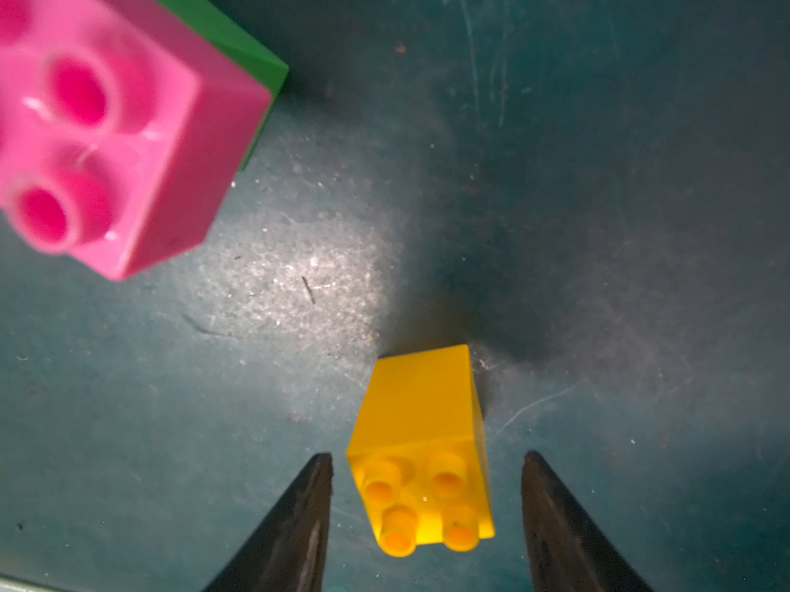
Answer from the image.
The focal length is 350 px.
Please indicate whether the pink cube at pixel [80, 109] is to the right or left of the gripper jaws in the image.
A) left
B) right

A

If the yellow cube at pixel [416, 456] marks the destination, how far should the pink cube at pixel [80, 109] travel left/right, up/down and forward/back as the camera sees it?
A) left by 43 mm, up by 58 mm, forward by 36 mm
B) left by 43 mm, down by 58 mm, forward by 36 mm
C) right by 43 mm, down by 58 mm, forward by 36 mm
D) right by 43 mm, up by 58 mm, forward by 36 mm

C

